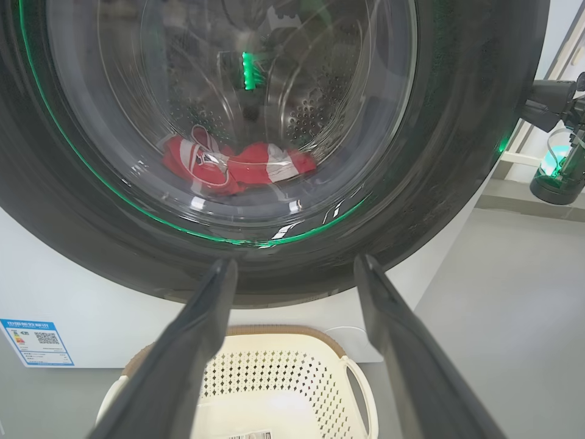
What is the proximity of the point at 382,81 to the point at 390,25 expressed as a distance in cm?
4.9

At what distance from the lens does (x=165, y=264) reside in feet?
1.089

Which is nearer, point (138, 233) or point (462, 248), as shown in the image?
point (138, 233)

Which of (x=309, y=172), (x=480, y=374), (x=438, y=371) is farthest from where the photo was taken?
(x=480, y=374)

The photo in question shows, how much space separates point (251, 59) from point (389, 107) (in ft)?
0.529

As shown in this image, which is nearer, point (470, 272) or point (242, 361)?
point (242, 361)

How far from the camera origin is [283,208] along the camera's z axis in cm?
36.9

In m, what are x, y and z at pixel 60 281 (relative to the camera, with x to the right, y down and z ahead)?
(-0.289, 0.077, 0.367)

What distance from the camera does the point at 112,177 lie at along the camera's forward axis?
0.308 meters

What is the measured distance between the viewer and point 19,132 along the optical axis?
0.253 meters

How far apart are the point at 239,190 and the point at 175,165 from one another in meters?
0.083

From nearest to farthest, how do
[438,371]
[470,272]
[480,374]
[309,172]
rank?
[438,371], [309,172], [480,374], [470,272]

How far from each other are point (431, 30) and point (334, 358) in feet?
1.367

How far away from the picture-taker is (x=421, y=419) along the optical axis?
5.4 centimetres

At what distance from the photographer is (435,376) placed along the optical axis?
0.058 meters

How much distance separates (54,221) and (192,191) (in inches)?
5.46

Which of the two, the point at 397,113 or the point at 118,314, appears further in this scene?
the point at 118,314

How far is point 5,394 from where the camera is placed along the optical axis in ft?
1.433

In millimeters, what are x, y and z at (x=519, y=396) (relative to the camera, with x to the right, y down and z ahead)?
(479, 374, 566)

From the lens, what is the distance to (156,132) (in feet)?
1.225

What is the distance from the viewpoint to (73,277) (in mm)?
367

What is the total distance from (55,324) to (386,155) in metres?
0.485

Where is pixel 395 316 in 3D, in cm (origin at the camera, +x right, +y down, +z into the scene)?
(2.6, 2.5, 7.3)
